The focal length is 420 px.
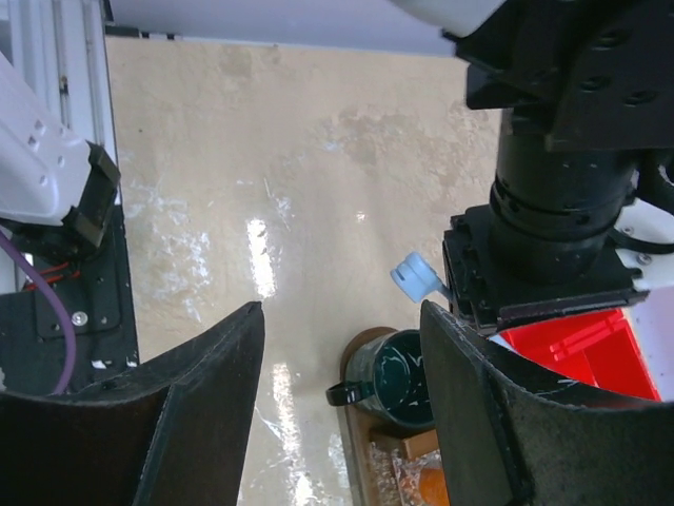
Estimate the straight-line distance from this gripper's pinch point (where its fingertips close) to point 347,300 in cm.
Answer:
35.5

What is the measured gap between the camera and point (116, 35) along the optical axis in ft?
1.642

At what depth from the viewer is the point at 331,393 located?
0.377 m

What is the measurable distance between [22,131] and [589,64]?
0.270m

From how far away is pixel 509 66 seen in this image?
0.369 feet

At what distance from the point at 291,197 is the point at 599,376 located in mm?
500

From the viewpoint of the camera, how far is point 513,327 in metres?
0.234

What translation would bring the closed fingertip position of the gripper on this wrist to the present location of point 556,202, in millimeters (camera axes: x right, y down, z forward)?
(90, -41, 23)

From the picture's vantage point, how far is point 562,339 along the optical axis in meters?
0.499

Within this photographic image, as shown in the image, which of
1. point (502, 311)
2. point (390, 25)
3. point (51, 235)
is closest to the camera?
point (502, 311)

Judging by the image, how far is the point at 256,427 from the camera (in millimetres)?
433

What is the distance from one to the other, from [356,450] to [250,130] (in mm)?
397

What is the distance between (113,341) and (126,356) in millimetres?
20

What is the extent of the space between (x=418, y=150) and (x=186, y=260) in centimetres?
35.3

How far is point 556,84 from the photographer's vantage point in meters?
0.115

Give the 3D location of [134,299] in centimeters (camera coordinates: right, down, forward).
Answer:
(-21.8, 4.2, 42.5)

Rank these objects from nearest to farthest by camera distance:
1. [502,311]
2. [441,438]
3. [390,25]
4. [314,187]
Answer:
[441,438], [502,311], [314,187], [390,25]

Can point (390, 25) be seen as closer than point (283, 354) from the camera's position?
No

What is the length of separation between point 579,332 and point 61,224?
550 millimetres

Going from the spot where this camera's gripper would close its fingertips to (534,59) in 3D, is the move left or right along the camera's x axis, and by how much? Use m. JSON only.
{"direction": "right", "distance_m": 0.052}

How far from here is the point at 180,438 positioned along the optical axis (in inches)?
2.86

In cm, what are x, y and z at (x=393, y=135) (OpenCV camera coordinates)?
(6.8, -17.7, 59.1)

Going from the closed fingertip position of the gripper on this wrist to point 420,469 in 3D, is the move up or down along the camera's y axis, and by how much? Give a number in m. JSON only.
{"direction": "down", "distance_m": 0.177}

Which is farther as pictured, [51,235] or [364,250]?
[364,250]

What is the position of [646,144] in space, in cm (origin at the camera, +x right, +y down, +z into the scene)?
(9.2, -3.5, 12.5)

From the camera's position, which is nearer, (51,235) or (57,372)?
(51,235)

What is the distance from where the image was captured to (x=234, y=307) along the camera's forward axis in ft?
1.500
